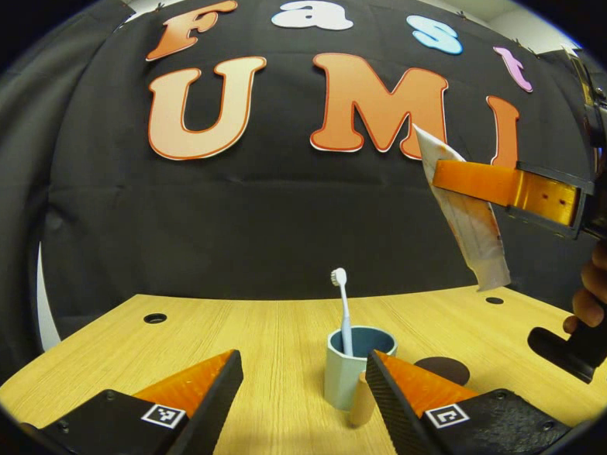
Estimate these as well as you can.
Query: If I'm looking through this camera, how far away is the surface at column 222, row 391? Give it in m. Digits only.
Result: 0.094
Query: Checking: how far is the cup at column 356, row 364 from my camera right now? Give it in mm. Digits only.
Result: 220
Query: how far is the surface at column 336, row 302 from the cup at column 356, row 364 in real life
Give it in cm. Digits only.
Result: 40.6
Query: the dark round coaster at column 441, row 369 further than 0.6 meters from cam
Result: No.
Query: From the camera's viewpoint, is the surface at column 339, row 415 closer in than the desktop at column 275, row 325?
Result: Yes.
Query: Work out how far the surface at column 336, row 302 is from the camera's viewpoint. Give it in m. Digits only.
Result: 0.621
